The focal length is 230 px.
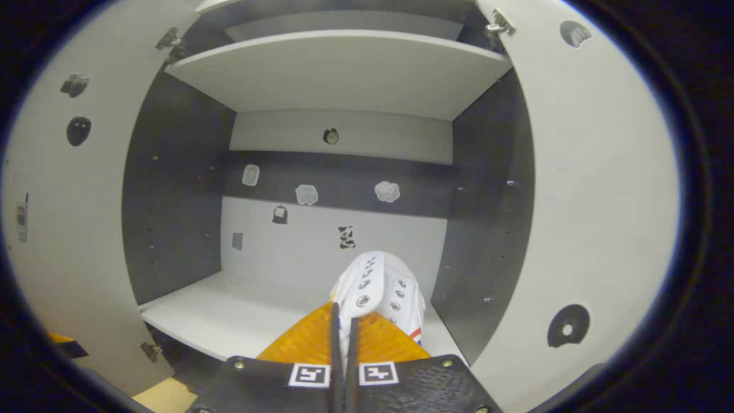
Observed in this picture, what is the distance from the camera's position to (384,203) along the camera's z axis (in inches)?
17.80

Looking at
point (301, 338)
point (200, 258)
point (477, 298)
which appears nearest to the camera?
point (301, 338)

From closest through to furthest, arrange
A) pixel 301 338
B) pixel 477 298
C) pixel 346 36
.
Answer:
1. pixel 301 338
2. pixel 346 36
3. pixel 477 298

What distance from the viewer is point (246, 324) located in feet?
0.899

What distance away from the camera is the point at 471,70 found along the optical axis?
0.797 feet

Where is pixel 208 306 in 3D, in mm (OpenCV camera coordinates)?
(-273, 203, 290)

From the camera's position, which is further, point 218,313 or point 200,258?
point 200,258

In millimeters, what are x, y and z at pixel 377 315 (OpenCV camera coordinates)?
(8, 73, 120)

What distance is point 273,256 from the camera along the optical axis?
1.488 feet

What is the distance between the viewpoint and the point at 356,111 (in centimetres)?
44.5

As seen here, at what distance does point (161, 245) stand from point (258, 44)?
385mm

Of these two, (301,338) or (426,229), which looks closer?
(301,338)

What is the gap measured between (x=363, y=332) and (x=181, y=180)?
15.88 inches

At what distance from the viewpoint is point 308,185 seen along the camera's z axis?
44.7 centimetres

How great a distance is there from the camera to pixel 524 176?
203 millimetres

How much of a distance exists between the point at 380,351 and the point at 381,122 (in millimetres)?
456

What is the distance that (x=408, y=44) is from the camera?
0.695 ft

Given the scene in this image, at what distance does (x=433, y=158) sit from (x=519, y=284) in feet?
1.104

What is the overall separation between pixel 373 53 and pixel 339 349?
34.3 cm

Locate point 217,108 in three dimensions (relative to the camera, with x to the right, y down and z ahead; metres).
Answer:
(-0.310, -0.242, 0.363)

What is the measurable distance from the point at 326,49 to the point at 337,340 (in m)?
0.342

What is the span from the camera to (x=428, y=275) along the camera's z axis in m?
0.455

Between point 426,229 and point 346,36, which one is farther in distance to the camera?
point 426,229
